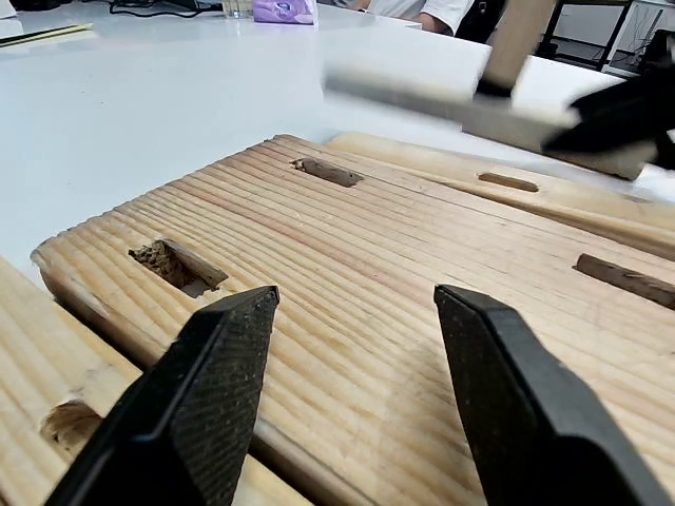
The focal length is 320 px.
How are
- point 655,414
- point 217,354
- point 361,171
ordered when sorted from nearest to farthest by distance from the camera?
point 217,354 → point 655,414 → point 361,171

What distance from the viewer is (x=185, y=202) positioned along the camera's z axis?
0.160 meters

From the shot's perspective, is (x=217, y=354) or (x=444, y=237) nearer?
(x=217, y=354)

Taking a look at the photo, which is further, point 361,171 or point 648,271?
point 361,171

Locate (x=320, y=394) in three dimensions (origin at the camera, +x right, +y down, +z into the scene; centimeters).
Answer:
(-0.7, 3.6, 9.4)

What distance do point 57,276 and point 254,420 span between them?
10.0 centimetres

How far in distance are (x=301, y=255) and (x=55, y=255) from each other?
97mm

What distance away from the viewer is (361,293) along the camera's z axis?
0.123 m

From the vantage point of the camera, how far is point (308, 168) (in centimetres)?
20.0

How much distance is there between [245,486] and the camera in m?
0.074

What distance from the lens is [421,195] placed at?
0.173 meters

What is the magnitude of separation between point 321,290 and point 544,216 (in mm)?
135

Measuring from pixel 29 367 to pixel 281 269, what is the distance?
8.1cm

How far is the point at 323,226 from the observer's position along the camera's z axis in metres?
0.152

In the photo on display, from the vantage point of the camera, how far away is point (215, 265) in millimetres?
130

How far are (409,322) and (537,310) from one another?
48mm

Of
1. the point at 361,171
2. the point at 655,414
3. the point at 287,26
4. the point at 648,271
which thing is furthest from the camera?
the point at 287,26

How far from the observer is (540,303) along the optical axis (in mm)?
120

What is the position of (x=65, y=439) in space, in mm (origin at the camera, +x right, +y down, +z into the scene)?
(-70, 42, 80)

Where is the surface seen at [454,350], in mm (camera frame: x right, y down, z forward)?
(30, 21, 87)

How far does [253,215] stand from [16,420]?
10.7 centimetres

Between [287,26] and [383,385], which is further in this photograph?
[287,26]

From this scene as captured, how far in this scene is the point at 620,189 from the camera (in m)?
0.227
